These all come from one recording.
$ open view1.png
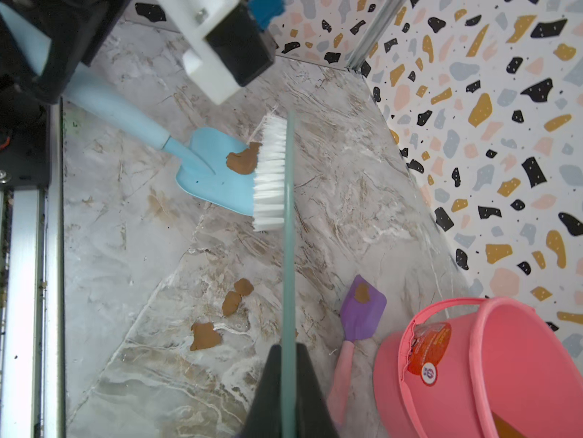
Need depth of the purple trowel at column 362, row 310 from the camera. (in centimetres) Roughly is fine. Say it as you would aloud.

Forty centimetres.

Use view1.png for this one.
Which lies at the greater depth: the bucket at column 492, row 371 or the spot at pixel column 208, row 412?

The bucket at column 492, row 371.

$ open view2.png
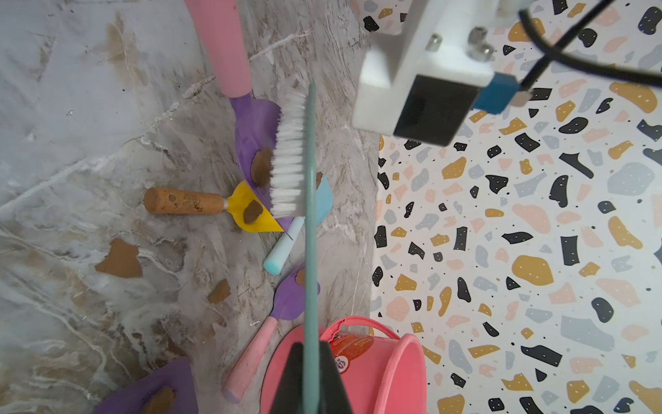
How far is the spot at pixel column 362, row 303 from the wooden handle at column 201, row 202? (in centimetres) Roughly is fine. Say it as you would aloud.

Forty-eight centimetres.

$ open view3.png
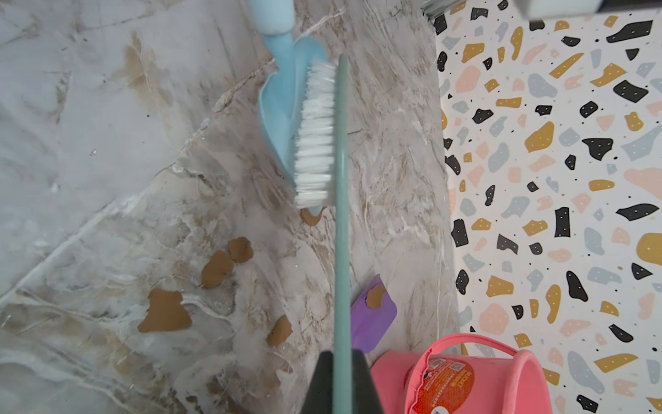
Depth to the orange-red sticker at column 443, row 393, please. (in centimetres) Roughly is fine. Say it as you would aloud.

Thirty-two centimetres.

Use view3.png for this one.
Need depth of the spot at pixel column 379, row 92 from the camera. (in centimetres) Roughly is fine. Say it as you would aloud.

Fifty-one centimetres.

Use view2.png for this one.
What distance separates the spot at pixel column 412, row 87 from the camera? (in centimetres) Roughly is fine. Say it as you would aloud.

Ten centimetres.

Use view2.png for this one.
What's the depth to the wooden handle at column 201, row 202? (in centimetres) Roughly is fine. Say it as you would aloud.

Twenty-six centimetres.

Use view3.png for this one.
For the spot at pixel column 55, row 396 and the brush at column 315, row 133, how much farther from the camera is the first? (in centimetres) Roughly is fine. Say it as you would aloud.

Seven centimetres.

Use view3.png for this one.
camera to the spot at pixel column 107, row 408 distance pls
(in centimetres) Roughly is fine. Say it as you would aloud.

Twenty-two centimetres.

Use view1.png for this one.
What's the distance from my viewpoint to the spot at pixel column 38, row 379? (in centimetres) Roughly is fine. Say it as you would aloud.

Twenty-three centimetres.

